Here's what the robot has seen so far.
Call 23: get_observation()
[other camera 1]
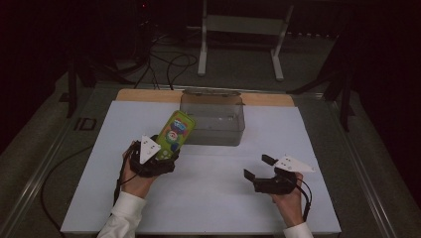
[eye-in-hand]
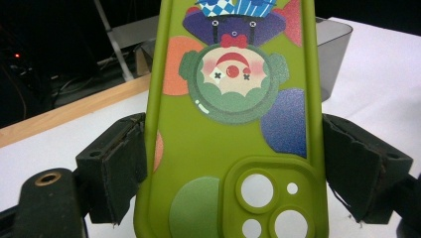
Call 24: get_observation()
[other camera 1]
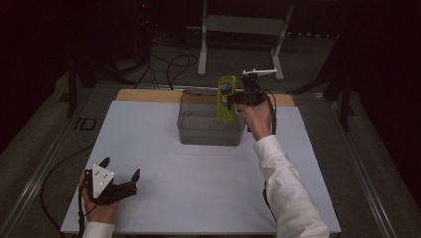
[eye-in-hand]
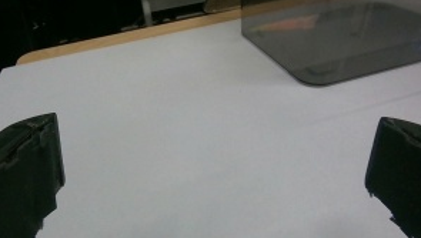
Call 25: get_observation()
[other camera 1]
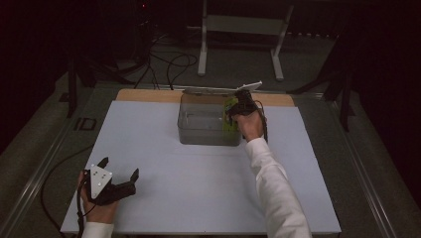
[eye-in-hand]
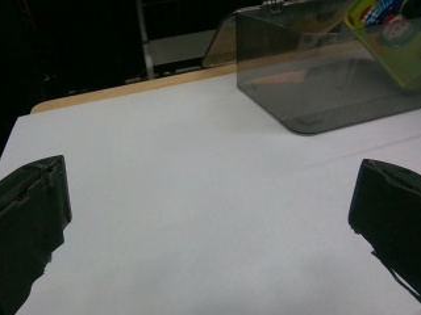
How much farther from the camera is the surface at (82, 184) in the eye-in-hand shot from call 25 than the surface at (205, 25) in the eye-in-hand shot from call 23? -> 156 mm.
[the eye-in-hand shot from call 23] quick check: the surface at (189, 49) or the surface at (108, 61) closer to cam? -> The surface at (189, 49).
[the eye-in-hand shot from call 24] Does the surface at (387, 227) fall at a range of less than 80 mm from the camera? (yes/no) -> No.
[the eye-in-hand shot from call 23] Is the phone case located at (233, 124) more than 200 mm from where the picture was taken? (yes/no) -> No.
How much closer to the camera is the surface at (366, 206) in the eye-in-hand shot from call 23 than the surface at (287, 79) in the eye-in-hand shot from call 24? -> 250 mm.
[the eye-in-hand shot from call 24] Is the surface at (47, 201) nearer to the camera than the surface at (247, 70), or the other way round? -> The surface at (47, 201).
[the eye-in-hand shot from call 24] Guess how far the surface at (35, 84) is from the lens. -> 333 mm.
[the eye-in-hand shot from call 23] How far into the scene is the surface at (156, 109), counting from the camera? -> 87 mm.
